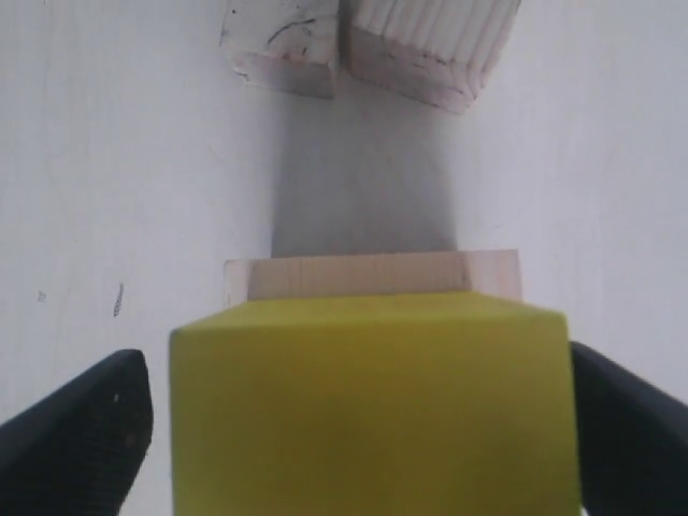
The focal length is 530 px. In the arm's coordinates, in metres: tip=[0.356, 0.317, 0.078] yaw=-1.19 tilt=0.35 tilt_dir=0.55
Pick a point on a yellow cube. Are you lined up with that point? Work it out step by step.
Yellow cube: pixel (426, 403)
Going straight down, the gripper lands at: (349, 385)
Offset right in the picture ≈ 0.012 m
Offset up in the picture ≈ 0.010 m, ignoring height (the point only appears below the landing spot because of the viewpoint)
Picture right, in the arm's axes = (cos(yaw), sin(yaw)) = (cos(-1.19), sin(-1.19)) = (0.372, -0.928)
Picture up, in the arm's axes = (-sin(yaw), cos(yaw)) = (0.928, 0.372)
Move = offset right × picture right + offset up × picture up = 0.012 × (0.372, -0.928) + 0.010 × (0.928, 0.372) = (0.014, -0.007) m
Goal = tip + move = (0.356, 0.317) + (0.014, -0.007) = (0.370, 0.310) m
Length of the move = √(0.014² + (-0.007)²) = 0.016 m
Lined up (within 0.02 m)? 0.016 < 0.02, so yes
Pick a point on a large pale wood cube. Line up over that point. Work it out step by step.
Large pale wood cube: pixel (431, 51)
Going straight down, the gripper lands at: (349, 385)
Offset right in the picture ≈ 0.023 m
Offset up in the picture ≈ 0.095 m
Picture right, in the arm's axes = (cos(yaw), sin(yaw)) = (cos(-1.19), sin(-1.19)) = (0.372, -0.928)
Picture up, in the arm's axes = (-sin(yaw), cos(yaw)) = (0.928, 0.372)
Move = offset right × picture right + offset up × picture up = 0.023 × (0.372, -0.928) + 0.095 × (0.928, 0.372) = (0.097, 0.014) m
Goal = tip + move = (0.356, 0.317) + (0.097, 0.014) = (0.453, 0.331) m
Length of the move = √(0.097² + 0.014²) = 0.098 m
Lined up to begin with (within 0.02 m)? 0.098 ≥ 0.02, so no
